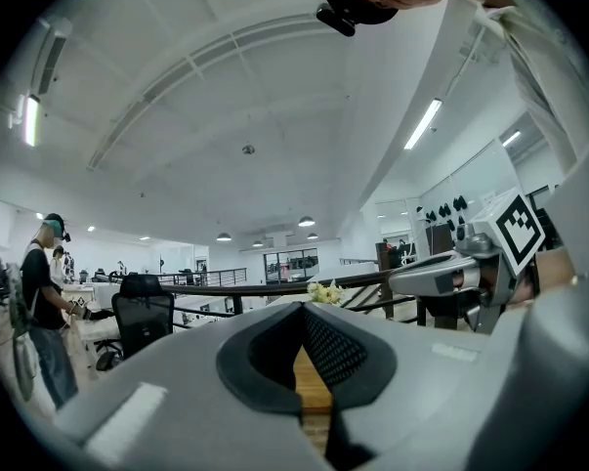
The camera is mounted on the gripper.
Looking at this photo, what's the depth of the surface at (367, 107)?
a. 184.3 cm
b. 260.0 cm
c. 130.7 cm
c.
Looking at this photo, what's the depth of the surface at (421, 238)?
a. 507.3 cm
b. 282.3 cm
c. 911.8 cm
b.
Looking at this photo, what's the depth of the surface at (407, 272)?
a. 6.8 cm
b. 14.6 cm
b.
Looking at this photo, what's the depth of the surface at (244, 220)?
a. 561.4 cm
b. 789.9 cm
a.
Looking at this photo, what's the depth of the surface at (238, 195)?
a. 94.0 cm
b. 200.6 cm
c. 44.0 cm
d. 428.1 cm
d.
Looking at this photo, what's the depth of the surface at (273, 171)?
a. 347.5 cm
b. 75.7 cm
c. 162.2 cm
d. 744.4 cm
a.
